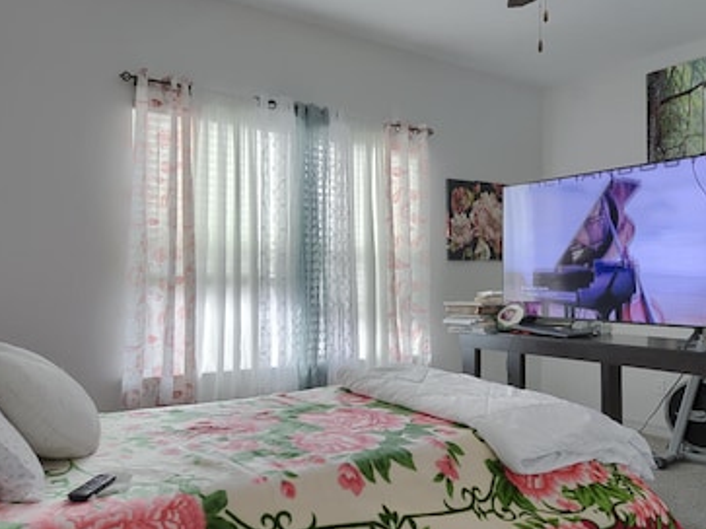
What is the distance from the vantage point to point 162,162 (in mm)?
3100

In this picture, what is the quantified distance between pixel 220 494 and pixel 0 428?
19.1 inches

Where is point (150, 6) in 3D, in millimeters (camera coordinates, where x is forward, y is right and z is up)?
(3127, -1053, 1346)

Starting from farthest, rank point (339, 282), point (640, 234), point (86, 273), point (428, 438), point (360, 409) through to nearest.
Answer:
point (339, 282), point (86, 273), point (640, 234), point (360, 409), point (428, 438)

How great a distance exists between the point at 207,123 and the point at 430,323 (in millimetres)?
1984

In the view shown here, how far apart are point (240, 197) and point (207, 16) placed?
1019 mm

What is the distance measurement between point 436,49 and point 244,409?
9.83ft

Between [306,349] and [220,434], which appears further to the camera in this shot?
[306,349]

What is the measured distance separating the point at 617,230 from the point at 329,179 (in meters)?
1.72

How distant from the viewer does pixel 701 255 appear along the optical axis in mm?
2254

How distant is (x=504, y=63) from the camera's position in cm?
427

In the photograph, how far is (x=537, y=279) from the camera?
9.55 feet

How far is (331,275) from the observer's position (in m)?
3.55

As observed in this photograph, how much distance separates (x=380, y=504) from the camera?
132cm

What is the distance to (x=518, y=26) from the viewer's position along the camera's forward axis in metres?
3.63

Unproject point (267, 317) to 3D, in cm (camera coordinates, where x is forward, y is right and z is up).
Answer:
(335, -49, -31)

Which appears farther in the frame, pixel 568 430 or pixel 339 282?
pixel 339 282

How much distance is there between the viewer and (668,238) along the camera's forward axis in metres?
2.37

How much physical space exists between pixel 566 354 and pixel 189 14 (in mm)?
2649

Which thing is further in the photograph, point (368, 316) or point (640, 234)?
point (368, 316)

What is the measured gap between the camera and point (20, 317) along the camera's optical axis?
2.75 metres

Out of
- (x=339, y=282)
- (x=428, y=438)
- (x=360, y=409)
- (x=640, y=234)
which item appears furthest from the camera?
(x=339, y=282)

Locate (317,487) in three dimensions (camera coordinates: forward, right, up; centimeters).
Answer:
(129, -8, -50)
